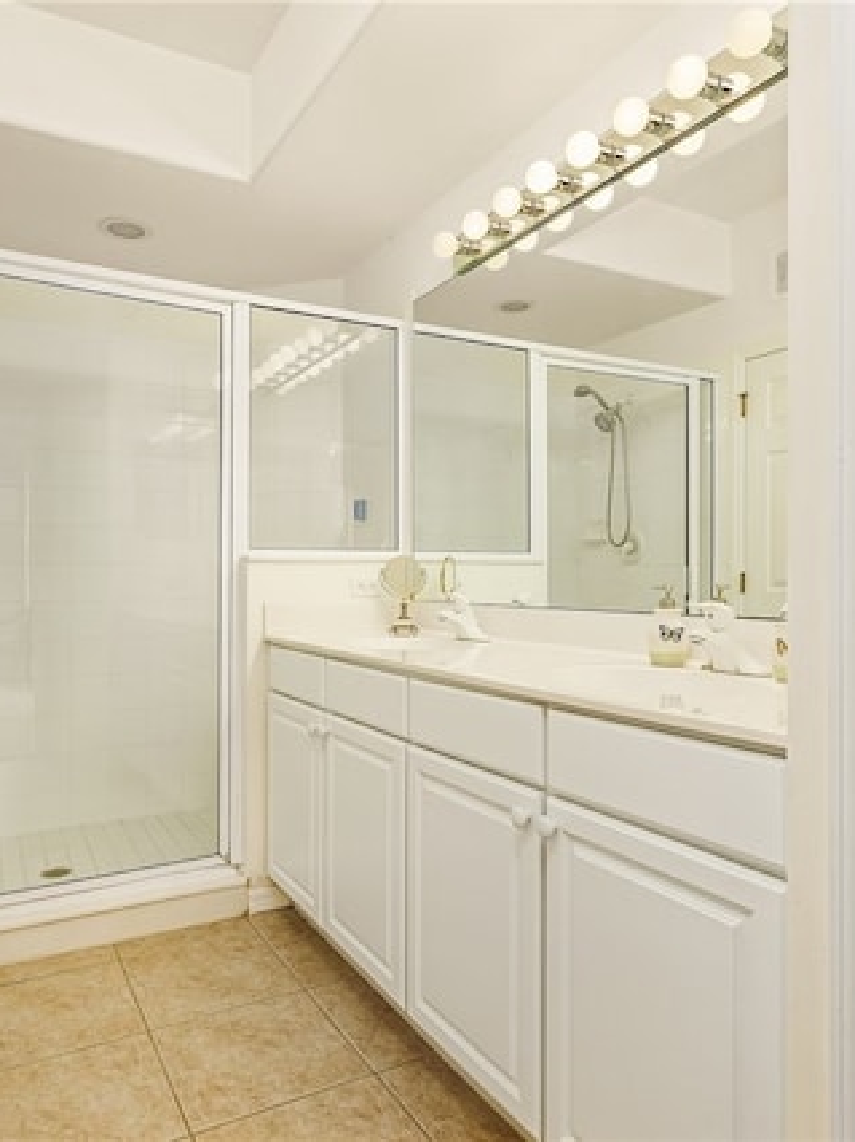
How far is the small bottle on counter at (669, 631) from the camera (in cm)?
172.2
